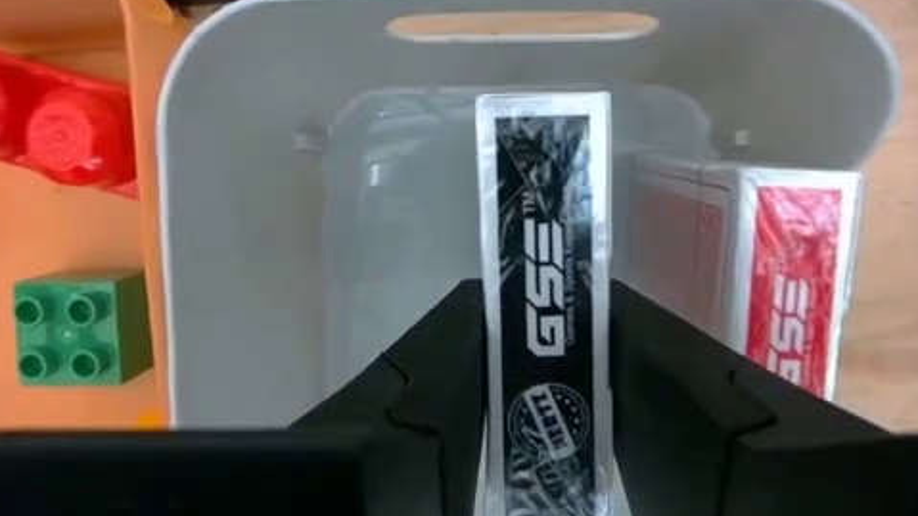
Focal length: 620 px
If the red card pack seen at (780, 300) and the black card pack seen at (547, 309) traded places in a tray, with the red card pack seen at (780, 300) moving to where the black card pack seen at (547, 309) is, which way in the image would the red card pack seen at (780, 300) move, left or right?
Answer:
Left
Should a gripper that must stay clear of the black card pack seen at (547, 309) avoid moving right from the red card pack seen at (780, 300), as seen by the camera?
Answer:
No
